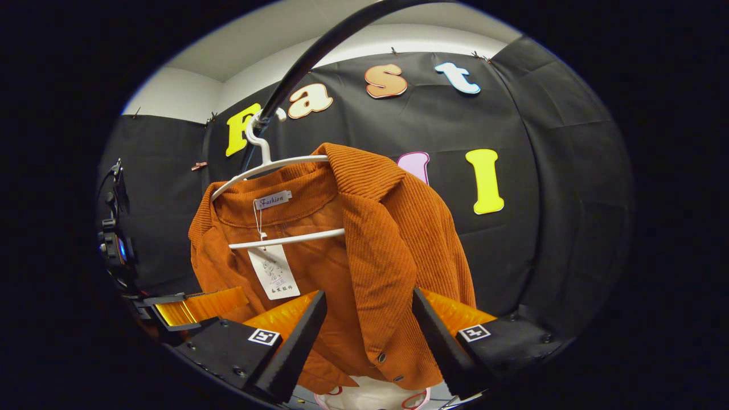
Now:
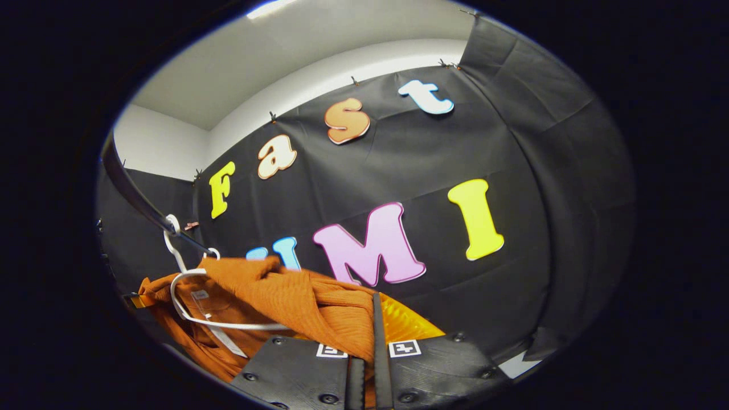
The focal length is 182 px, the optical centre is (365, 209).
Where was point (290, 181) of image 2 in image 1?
[322, 122]
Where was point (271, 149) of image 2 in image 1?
[305, 94]
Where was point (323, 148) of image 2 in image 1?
[360, 99]
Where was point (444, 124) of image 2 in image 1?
[469, 102]
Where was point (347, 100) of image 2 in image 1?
[388, 65]
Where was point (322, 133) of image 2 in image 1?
[360, 87]
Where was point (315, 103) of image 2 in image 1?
[354, 62]
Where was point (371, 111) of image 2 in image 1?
[409, 78]
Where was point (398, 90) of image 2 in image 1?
[435, 67]
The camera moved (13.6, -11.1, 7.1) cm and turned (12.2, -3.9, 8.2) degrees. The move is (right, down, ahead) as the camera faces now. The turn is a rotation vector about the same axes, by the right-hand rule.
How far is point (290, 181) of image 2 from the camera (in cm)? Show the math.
Same point in image 1: (322, 122)
Lens distortion: too large to triangulate
Estimated depth ≈ 71.8 cm
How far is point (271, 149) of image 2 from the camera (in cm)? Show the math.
Same point in image 1: (305, 94)
Lens distortion: too large to triangulate
Estimated depth ≈ 77.4 cm
